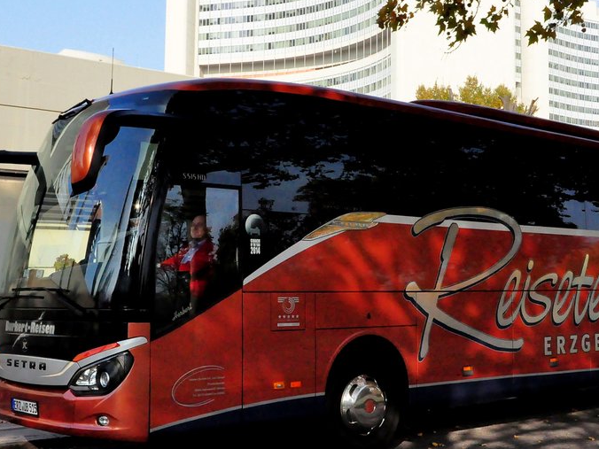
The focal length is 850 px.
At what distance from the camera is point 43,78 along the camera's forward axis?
69.1 ft

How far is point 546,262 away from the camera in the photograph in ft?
32.9

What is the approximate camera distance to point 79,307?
22.0 ft

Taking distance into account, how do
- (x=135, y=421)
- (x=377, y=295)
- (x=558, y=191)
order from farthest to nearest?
1. (x=558, y=191)
2. (x=377, y=295)
3. (x=135, y=421)

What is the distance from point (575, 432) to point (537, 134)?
350cm

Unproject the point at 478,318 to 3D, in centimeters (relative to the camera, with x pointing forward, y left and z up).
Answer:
(918, -193, -102)

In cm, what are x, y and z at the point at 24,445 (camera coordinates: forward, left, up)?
(829, 260, -209)

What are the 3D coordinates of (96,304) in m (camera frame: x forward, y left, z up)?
(6.66, 1.56, -0.61)

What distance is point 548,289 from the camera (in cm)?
1003

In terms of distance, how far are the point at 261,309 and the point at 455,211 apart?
8.96 feet

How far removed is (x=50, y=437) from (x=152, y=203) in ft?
10.4

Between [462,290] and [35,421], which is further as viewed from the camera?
[462,290]

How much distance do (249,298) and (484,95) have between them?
5468 cm

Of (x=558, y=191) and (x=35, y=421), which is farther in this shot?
(x=558, y=191)

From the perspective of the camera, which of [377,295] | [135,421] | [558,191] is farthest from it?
[558,191]

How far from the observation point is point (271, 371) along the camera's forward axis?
7.30 m

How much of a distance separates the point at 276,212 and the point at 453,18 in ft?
16.0

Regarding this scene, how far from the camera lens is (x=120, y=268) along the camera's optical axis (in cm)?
668

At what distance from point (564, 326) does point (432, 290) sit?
2.52 metres

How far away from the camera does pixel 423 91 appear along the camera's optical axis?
60129 mm

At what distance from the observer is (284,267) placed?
24.4 ft

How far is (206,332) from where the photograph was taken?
6938 mm
